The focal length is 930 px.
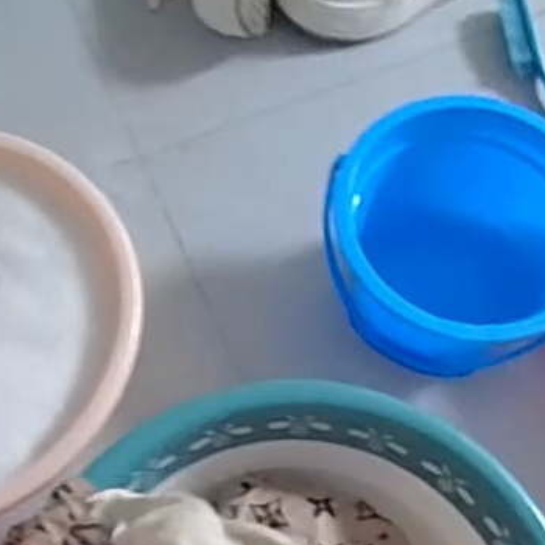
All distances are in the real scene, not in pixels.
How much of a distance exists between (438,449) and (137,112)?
457 millimetres

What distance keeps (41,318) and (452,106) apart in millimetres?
357

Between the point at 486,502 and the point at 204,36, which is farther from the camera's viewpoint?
the point at 204,36

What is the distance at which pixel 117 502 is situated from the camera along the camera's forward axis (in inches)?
19.02

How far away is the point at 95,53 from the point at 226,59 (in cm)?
13.1

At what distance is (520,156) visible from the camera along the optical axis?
73.4cm

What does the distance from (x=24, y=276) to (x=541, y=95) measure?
52.6cm

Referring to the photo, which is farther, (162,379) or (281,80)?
(281,80)

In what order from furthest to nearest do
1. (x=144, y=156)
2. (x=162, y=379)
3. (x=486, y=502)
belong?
1. (x=144, y=156)
2. (x=162, y=379)
3. (x=486, y=502)

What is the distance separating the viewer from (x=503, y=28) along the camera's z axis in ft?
3.032

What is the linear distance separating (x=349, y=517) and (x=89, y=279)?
267mm

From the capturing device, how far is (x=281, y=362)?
794 mm

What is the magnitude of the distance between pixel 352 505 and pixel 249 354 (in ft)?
0.568

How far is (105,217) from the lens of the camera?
722 mm

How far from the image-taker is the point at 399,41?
3.049 ft

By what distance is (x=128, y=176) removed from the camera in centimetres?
87.1

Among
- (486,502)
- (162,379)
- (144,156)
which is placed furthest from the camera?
(144,156)

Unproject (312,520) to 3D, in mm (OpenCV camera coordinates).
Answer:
(28, 177, 654)

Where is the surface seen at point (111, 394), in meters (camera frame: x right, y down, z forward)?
(-0.119, 0.091, 0.684)

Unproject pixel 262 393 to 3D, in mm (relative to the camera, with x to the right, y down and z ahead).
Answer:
(-7, 87, 662)

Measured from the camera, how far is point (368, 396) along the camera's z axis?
65.8 cm

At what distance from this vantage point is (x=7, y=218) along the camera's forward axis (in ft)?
2.458
